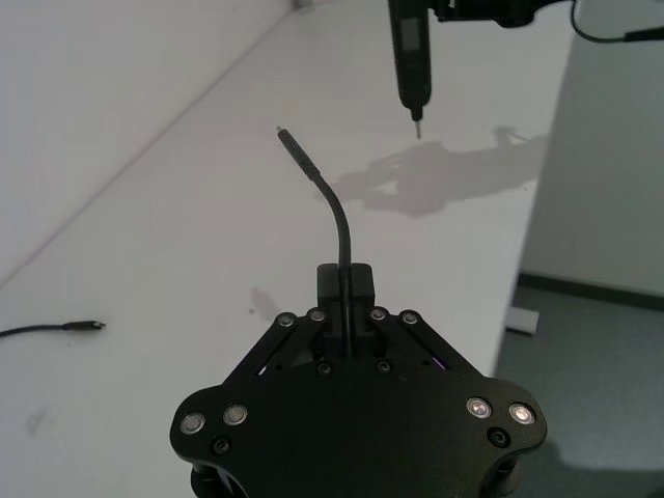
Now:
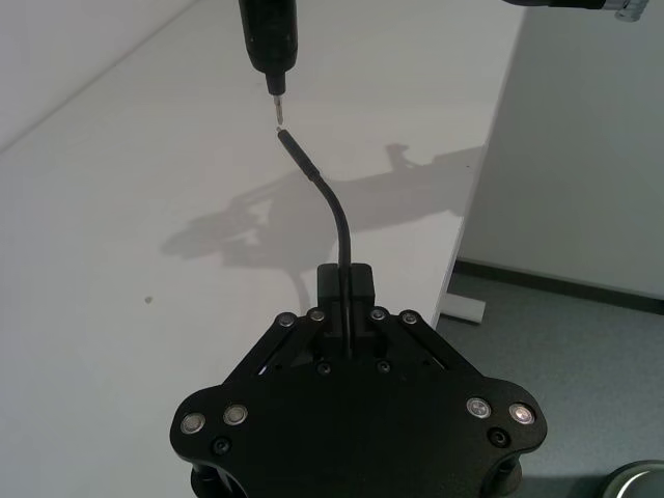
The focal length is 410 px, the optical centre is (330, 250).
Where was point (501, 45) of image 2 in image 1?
[551, 68]
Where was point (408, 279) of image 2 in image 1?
[475, 292]
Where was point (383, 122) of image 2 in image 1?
[442, 149]
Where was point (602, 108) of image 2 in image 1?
[658, 115]
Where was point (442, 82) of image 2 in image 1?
[495, 108]
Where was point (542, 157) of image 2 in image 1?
[594, 166]
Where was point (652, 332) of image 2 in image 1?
out of view
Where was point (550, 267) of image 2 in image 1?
[607, 276]
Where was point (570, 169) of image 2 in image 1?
[625, 177]
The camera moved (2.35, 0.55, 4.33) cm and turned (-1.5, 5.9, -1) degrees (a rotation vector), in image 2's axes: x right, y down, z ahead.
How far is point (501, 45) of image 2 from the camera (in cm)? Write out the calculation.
Match in image 1: (551, 68)
Lens distortion: small
Without the rotation = (551, 68) rotated by (1.5, -5.9, 1) degrees = (504, 68)
Disparity in y = 68 - 45 = 23 px
Pixels from centre = 68 - 250 = -182 px
Depth = (focal length * move down - pixels from centre * move ahead) / disparity = (410 * 0.55 - (-182) * 4.33) / 23 = (225.5 - (-788.06)) / 23 = 1013.56 / 23 = 44.1 cm
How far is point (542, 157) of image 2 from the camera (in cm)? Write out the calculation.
Match in image 1: (594, 166)
Lens distortion: small
Without the rotation = (594, 166) rotated by (1.5, -5.9, 1) degrees = (540, 164)
Disparity in y = 164 - 157 = 7 px, too small to triangulate
Depth ~ 88.8 cm
